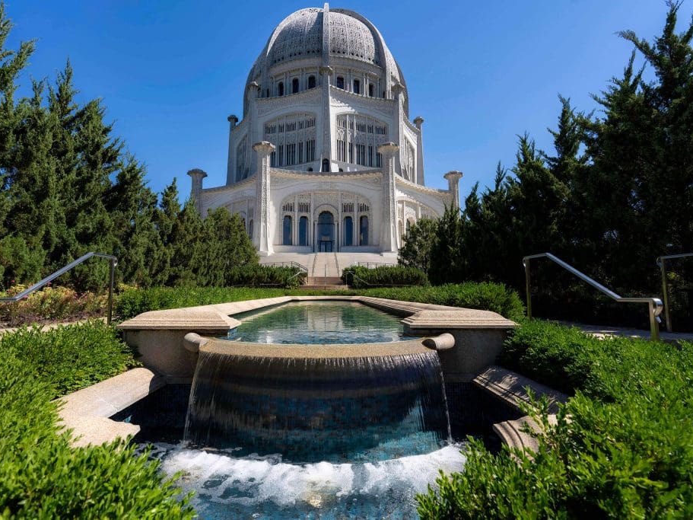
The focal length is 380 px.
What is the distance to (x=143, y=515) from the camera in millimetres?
1561

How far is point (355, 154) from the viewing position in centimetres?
4414

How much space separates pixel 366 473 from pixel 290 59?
50580mm

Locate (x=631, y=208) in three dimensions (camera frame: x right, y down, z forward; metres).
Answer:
(6.92, -1.26, 9.63)

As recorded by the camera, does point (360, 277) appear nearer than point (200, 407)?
No

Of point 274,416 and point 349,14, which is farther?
point 349,14

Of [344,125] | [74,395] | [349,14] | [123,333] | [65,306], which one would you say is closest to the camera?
[74,395]

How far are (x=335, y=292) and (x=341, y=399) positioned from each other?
14.5 meters

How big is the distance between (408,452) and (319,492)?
126 cm

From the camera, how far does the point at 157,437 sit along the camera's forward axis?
188 inches

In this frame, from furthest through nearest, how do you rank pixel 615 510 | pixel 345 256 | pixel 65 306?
pixel 345 256
pixel 65 306
pixel 615 510

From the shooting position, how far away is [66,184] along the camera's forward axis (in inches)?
449

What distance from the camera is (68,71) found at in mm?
12967

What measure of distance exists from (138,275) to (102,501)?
1308 cm

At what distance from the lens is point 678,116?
8874 millimetres

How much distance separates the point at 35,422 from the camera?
253 centimetres

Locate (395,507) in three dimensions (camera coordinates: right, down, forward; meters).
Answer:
(0.42, 2.12, 3.30)

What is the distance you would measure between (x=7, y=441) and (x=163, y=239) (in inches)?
573

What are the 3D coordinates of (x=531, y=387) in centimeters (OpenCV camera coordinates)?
(213, 147, 453)

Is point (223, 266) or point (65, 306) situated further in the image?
point (223, 266)

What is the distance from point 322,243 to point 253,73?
28268 millimetres

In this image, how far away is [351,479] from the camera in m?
3.73

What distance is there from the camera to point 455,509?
6.60 feet
